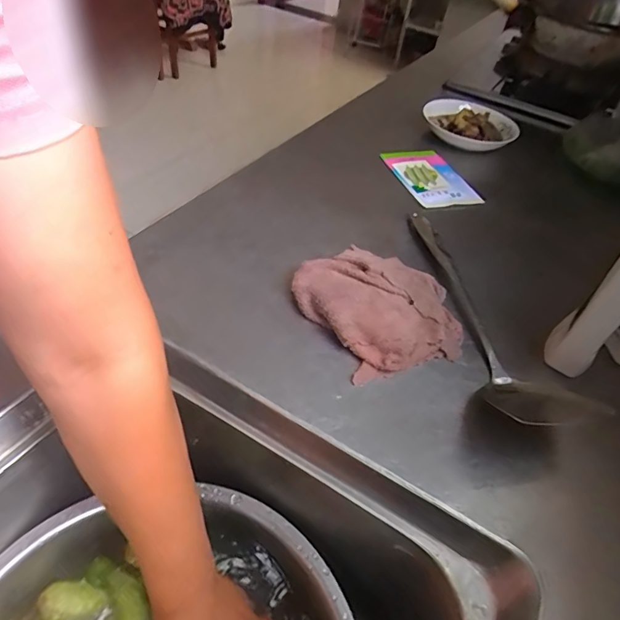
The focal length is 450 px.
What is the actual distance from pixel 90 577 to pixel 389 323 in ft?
1.213

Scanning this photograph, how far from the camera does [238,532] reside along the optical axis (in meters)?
0.458

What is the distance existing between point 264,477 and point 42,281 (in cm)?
30.8

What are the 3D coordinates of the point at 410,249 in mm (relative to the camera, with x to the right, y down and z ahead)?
(132, -80, 594)

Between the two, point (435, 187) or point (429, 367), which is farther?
point (435, 187)

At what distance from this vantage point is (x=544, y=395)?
420mm

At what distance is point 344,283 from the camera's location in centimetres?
47.1

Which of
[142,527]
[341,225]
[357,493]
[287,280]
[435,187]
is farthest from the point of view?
[435,187]

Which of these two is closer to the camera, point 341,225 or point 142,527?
point 142,527

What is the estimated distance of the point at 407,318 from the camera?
464 millimetres

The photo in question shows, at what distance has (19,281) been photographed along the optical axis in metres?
0.223

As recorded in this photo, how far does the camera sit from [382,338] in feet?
1.440

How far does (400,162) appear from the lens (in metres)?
0.748

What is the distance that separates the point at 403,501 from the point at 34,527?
32.8 cm

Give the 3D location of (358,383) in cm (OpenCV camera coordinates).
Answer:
(4.5, 6.9, 42.4)

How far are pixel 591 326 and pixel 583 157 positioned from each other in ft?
1.631

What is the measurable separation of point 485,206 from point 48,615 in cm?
103.3

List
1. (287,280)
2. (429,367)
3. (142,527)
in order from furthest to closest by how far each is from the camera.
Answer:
(287,280) > (429,367) > (142,527)

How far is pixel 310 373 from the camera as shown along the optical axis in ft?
1.408

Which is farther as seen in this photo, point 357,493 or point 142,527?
point 357,493

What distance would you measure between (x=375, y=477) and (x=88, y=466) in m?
0.216

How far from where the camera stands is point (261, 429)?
405 millimetres

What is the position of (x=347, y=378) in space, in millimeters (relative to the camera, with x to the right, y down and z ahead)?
(35, 65, 428)
